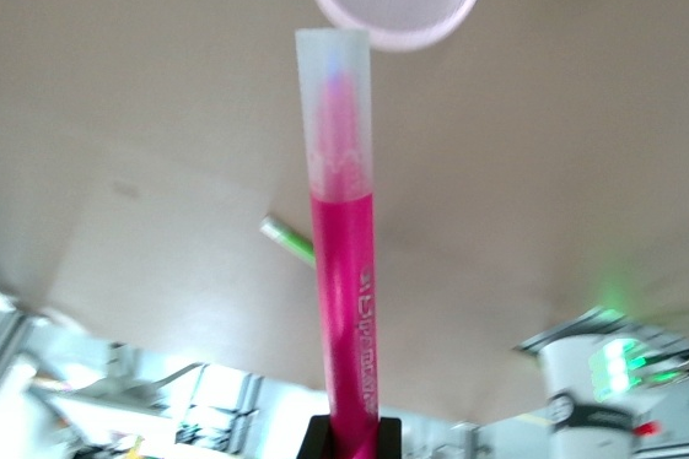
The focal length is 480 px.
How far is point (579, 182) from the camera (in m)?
0.463
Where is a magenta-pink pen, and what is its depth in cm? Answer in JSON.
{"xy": [333, 57], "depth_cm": 9.5}
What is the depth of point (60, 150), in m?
0.532
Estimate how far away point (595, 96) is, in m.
0.381
